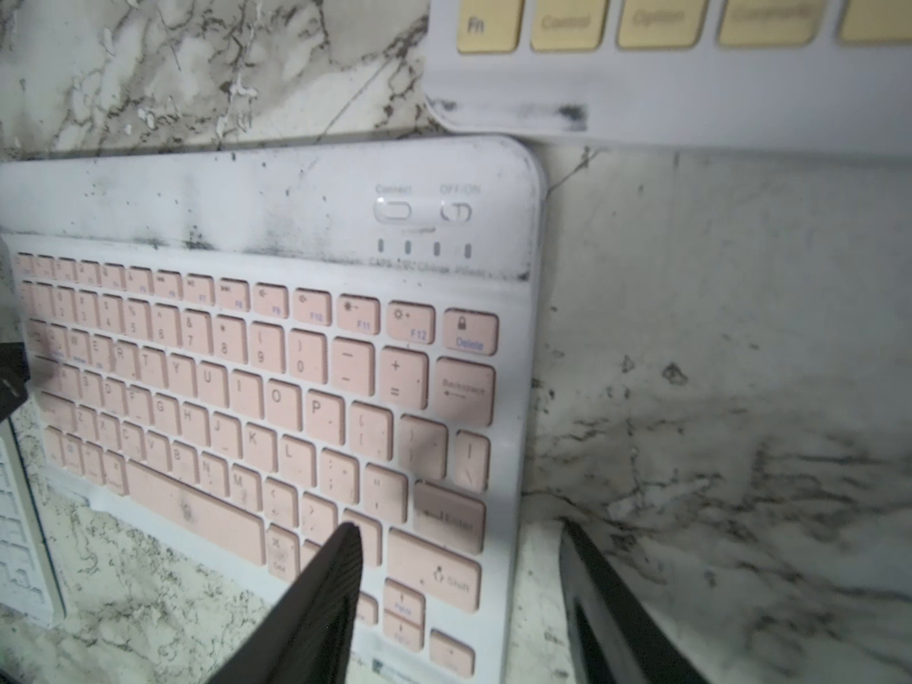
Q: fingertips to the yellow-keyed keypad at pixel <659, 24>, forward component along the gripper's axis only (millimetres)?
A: 25mm
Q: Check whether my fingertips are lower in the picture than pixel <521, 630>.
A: no
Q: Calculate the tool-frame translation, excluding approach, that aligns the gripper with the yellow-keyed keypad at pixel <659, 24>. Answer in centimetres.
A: right: 3.6cm and up: 10.4cm
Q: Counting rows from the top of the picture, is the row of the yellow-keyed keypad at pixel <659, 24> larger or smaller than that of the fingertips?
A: smaller
